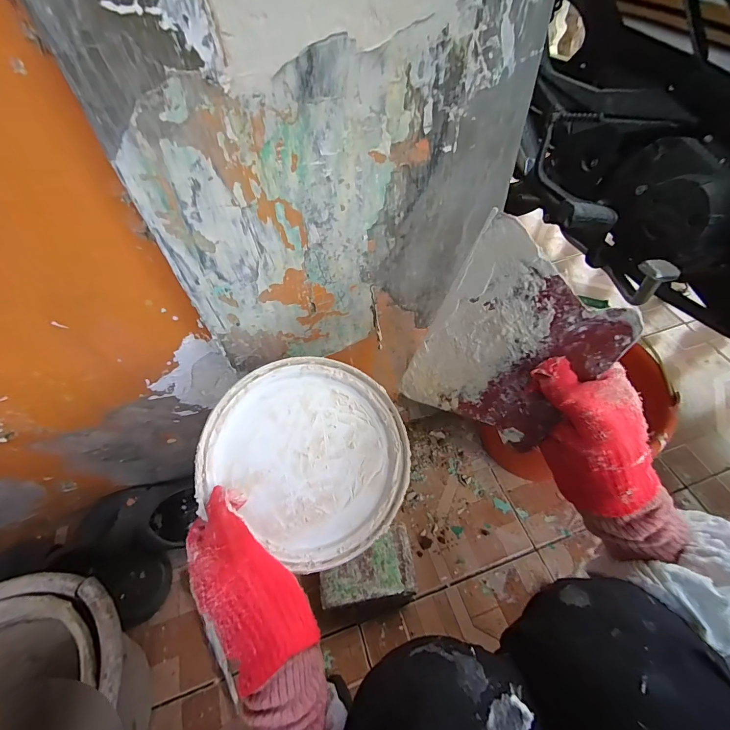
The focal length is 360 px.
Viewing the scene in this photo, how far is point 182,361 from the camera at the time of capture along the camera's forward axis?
0.449 m

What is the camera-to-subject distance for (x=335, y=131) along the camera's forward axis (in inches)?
11.05

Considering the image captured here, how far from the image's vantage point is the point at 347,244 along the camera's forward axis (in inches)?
14.15

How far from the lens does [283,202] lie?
1.010ft

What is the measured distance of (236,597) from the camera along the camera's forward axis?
0.244 meters

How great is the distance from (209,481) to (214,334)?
16.5cm

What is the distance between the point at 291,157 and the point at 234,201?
58 mm

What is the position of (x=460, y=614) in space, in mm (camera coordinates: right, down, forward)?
(143, 372, 538)

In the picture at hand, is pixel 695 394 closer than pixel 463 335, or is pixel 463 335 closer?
pixel 463 335

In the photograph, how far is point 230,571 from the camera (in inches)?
9.97

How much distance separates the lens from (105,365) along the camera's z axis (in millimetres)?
417

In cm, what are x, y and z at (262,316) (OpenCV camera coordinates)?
(-11.2, -5.3, 39.4)

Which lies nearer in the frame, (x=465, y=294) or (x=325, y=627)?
(x=465, y=294)

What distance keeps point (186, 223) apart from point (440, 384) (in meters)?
0.253

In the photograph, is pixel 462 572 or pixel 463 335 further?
pixel 462 572

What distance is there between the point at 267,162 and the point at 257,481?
259 millimetres

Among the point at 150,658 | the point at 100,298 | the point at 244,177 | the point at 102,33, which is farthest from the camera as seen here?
the point at 150,658

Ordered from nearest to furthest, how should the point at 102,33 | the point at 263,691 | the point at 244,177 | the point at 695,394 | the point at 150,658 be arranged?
1. the point at 102,33
2. the point at 263,691
3. the point at 244,177
4. the point at 150,658
5. the point at 695,394

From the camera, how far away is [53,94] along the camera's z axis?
23.5 cm

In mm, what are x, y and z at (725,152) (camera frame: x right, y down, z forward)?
(539, -318, 539)

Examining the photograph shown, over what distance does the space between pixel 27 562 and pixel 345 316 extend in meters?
0.594

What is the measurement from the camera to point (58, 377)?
40.6cm

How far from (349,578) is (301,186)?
1.670 ft
